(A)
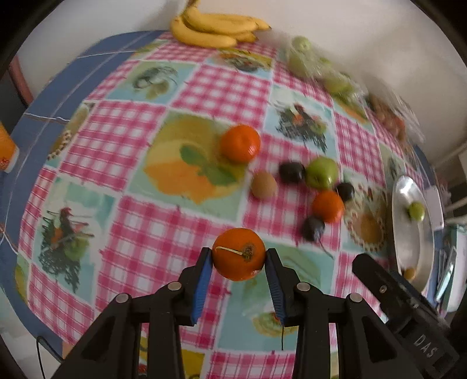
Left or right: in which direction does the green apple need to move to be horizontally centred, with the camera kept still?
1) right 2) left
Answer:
2
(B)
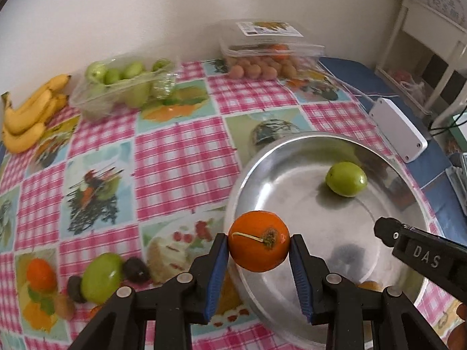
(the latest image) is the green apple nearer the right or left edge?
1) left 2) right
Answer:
1
